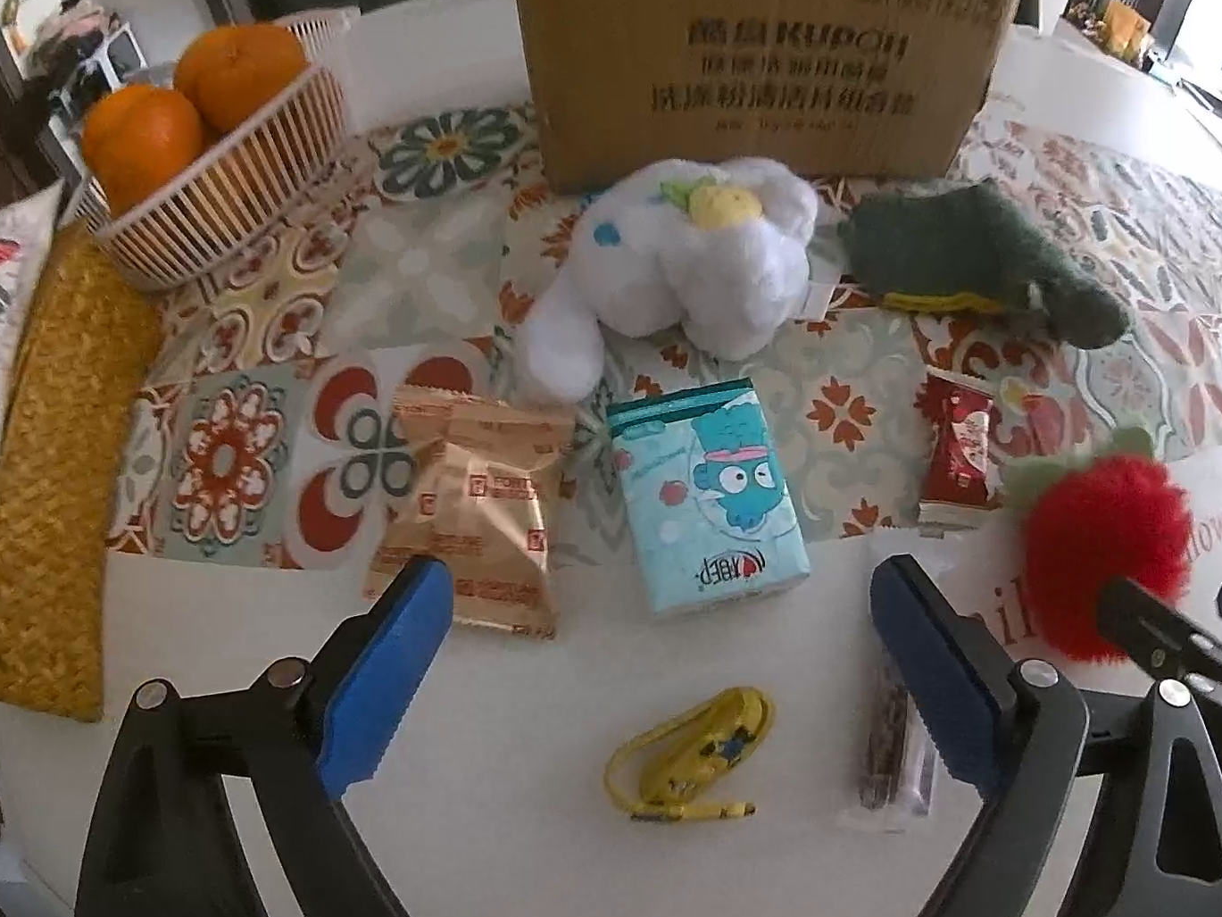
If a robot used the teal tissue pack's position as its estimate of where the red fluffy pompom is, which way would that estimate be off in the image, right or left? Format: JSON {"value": "left"}
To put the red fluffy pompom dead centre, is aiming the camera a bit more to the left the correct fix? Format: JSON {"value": "no"}
